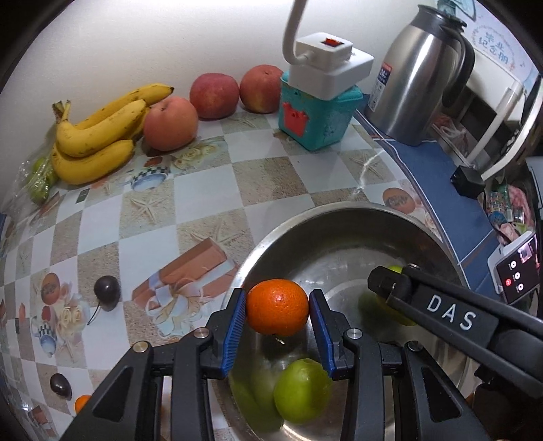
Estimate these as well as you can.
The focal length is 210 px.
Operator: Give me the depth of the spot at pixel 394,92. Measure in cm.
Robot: 23.1 cm.
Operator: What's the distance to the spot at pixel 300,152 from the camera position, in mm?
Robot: 238 mm.
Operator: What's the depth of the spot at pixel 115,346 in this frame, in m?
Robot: 0.127 m.
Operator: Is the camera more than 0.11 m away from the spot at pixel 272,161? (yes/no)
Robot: Yes.
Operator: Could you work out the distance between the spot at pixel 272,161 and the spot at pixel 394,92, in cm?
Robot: 24.4 cm.
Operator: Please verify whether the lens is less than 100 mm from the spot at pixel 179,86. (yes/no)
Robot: No.
